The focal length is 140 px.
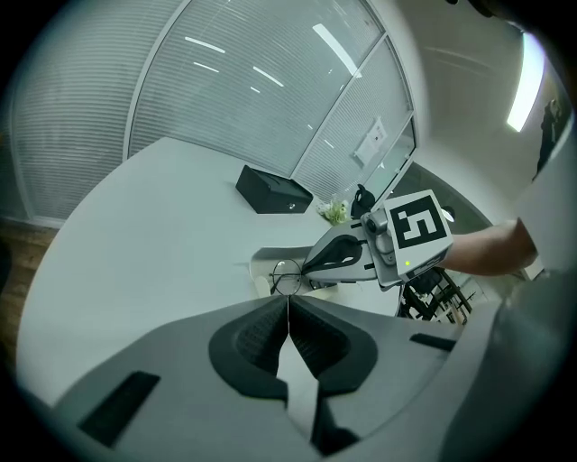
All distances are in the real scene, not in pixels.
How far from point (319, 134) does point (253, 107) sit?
1.786ft

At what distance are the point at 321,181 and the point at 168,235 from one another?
1353 mm

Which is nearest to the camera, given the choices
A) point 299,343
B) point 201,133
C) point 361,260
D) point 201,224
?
point 299,343

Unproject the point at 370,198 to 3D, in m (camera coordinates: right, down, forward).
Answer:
(0.768, -0.317, 1.182)

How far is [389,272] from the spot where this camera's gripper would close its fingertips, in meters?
0.118

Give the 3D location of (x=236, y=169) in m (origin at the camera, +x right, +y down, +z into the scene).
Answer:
(-0.250, -0.289, 0.582)

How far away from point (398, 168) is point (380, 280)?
299.7 cm

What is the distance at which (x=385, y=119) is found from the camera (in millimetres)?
1080

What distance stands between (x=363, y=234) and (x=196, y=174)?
475 millimetres

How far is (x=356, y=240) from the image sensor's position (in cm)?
19.1

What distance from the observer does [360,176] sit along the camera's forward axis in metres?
1.575

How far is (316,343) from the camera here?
0.242 ft

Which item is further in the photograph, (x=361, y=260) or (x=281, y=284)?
(x=281, y=284)

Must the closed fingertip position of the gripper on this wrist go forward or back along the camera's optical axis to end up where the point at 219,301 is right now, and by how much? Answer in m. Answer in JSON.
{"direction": "forward", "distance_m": 0.040}

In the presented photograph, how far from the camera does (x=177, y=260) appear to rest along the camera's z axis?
15.8 cm

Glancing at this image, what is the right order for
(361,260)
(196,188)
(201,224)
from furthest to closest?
(196,188) > (201,224) > (361,260)

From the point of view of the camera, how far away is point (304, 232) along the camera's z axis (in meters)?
0.423

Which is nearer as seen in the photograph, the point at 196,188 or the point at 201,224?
the point at 201,224

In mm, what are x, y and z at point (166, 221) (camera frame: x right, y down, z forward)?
(-216, -17, 190)

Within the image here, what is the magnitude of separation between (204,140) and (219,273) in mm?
831

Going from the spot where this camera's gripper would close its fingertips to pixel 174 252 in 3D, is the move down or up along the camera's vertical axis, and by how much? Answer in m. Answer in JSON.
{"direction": "up", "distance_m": 0.022}

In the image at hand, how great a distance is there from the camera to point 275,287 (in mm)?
205

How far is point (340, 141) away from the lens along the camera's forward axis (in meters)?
1.068

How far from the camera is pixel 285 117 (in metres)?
0.745

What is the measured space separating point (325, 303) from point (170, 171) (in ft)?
1.580

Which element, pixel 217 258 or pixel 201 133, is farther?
pixel 201 133

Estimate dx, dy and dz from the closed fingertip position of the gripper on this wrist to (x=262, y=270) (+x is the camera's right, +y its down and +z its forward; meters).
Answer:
(-0.053, 0.011, 0.106)
